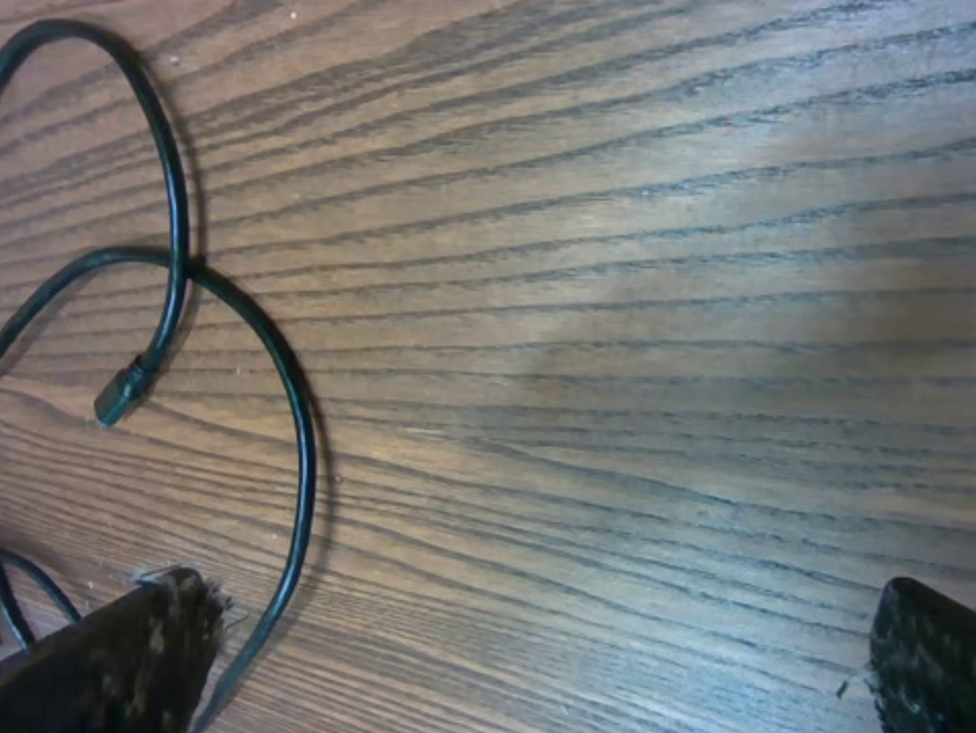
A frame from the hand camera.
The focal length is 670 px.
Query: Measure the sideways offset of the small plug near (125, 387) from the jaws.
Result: 14.5 centimetres to the left.
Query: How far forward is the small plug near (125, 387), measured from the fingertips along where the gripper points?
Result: 12.6 centimetres.
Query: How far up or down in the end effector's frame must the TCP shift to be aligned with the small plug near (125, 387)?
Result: 2.8 centimetres down.
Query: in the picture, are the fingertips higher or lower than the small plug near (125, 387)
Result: Lower.
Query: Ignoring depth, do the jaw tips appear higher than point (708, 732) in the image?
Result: Yes.
